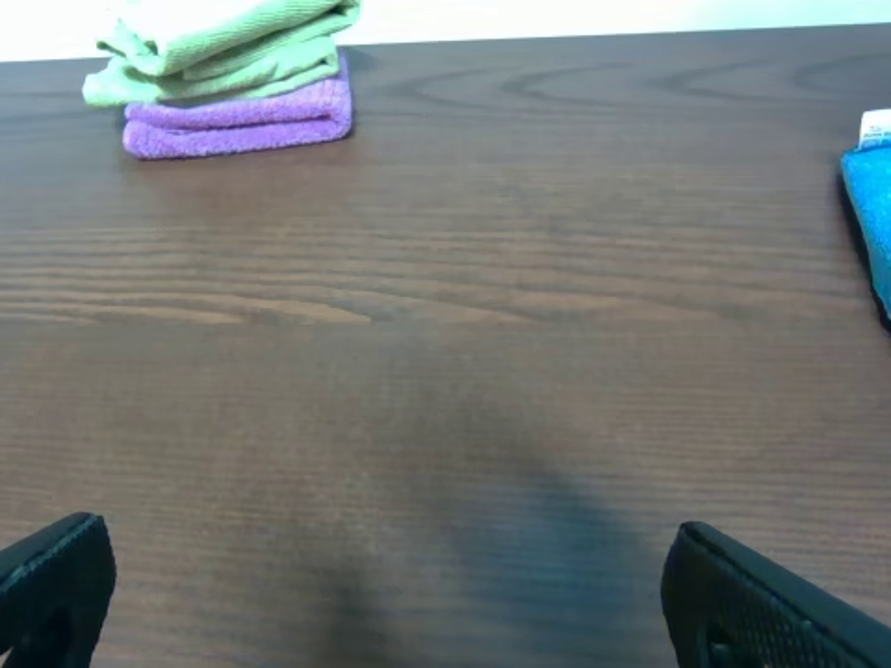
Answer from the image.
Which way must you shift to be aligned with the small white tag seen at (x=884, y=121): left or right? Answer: right
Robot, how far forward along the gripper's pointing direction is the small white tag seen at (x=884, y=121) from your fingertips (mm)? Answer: 309 millimeters or so.
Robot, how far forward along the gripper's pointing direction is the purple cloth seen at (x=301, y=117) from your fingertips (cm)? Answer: 35.6 centimeters from the fingertips.
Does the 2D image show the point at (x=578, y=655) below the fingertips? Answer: Yes.
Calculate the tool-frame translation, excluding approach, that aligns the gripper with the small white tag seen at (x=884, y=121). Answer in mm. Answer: You'd move 301 millimeters right and 30 millimeters up.
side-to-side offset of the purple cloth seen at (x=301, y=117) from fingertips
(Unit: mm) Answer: From here, 55 millimeters left.
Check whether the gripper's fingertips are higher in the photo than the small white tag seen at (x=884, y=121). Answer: No.
